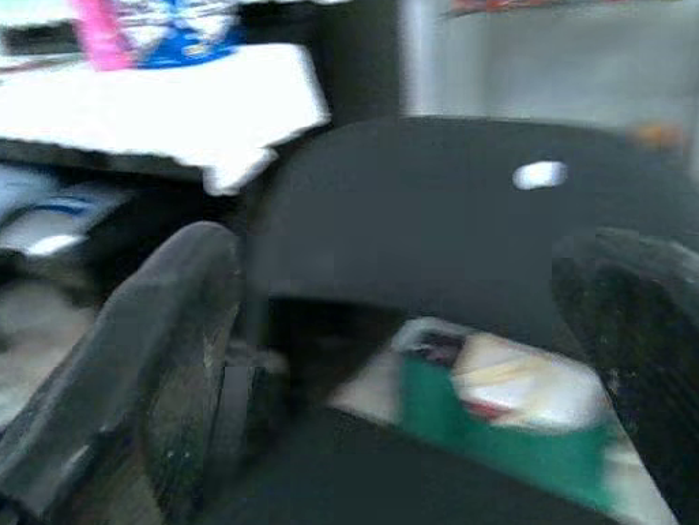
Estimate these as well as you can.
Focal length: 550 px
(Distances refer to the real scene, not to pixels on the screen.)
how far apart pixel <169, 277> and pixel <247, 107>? ~84.3 centimetres
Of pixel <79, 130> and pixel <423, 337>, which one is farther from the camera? pixel <423, 337>
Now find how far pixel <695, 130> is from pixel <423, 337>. ~62.5 centimetres
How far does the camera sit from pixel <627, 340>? ~8.0 centimetres
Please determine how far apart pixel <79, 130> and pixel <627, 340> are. ~93.1 centimetres
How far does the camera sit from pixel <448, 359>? ~98.4 centimetres
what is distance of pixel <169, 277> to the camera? ~7.0 centimetres
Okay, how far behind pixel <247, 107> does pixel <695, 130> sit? ~14.8 centimetres
